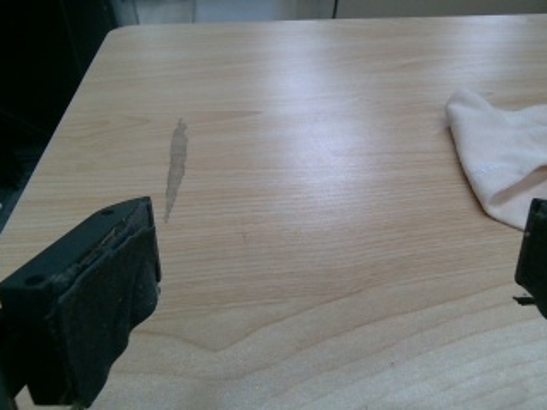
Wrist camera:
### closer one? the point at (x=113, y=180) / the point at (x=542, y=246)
the point at (x=542, y=246)

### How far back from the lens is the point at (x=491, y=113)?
around 21.6 cm

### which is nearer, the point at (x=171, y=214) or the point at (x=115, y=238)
the point at (x=115, y=238)

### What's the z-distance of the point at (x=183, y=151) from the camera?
around 21.5 cm

